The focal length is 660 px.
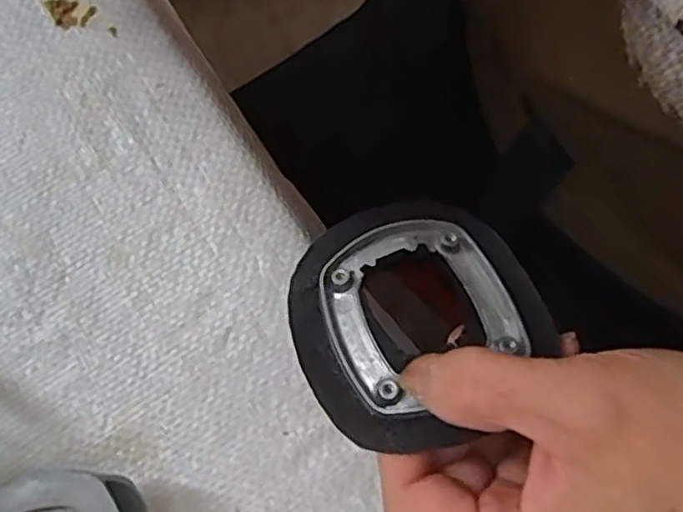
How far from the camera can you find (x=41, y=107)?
27.0 cm

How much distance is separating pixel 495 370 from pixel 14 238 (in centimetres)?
19.3

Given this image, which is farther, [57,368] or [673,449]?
[57,368]

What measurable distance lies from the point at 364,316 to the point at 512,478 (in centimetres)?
6.5

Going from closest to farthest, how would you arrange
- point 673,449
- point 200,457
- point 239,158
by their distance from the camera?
point 673,449
point 200,457
point 239,158

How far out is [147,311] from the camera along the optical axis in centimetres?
25.3

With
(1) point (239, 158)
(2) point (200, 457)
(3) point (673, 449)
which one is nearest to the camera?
(3) point (673, 449)

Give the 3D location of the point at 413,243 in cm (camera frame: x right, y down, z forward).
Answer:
(2.3, -0.4, 21.8)

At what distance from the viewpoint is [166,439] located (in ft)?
0.798

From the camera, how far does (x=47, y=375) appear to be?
0.247 meters

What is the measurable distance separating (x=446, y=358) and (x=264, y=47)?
953mm

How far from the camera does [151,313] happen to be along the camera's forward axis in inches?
9.97

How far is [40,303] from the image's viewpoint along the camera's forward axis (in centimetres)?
25.2

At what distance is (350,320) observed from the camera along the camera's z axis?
8.23 inches

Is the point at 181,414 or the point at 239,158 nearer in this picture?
the point at 181,414

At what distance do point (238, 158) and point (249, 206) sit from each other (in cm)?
2.2

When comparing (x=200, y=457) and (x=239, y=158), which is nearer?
(x=200, y=457)

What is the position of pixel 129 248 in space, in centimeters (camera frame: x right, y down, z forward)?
(-8.4, -0.3, 25.9)

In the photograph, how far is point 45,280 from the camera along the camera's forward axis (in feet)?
0.835

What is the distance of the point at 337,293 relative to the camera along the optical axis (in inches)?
8.39

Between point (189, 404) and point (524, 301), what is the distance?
12.7 centimetres

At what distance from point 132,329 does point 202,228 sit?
0.158ft

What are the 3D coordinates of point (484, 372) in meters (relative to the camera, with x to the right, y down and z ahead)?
(0.037, 0.030, 0.173)
